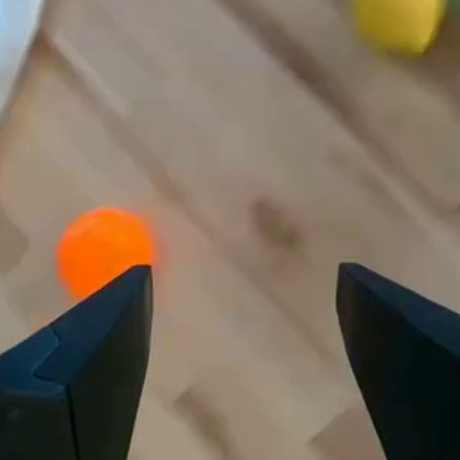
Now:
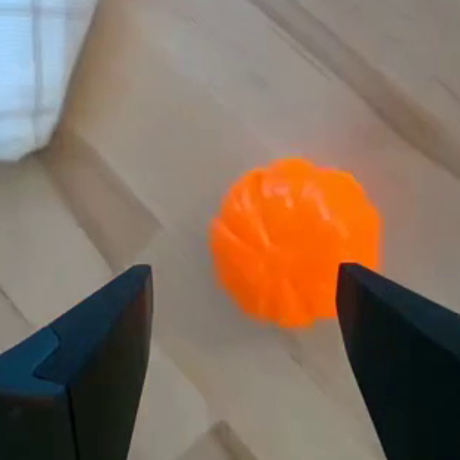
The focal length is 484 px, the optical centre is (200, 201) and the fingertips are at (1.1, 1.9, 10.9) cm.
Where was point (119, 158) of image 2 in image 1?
[9, 202]
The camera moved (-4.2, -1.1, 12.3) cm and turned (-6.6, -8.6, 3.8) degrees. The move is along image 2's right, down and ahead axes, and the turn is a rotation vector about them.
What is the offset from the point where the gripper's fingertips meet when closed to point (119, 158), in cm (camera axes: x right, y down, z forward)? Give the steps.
Same point in image 1: (9, 202)
Lens distortion: small
Corrected for the turn = (9, 202) rotated by (6.6, 8.6, -3.8) degrees = (87, 157)
Shift in x = 87 - 119 = -32 px
Pixels from centre = 87 - 200 = -113 px
Depth = (focal length * move right - pixels from centre * move ahead) / shift = (484 * (-4.2) - (-113) * 12.3) / (-32) = (-2032.8 - (-1389.9)) / (-32) = -642.9 / (-32) = 20.1 cm
Right of the camera = (x - centre x) * depth / focal length = (119 - 200) * 20.1 / 484 = -3.4 cm
Down from the camera = (y - centre y) * depth / focal length = (158 - 201) * 20.1 / 484 = -1.8 cm
From the fingertips = (right, down, depth) - fingertips = (-3.4, -1.8, 20.1) - (1.1, 1.9, 10.9) = (-4.5, -3.7, 9.2) cm
Between the fingers? no
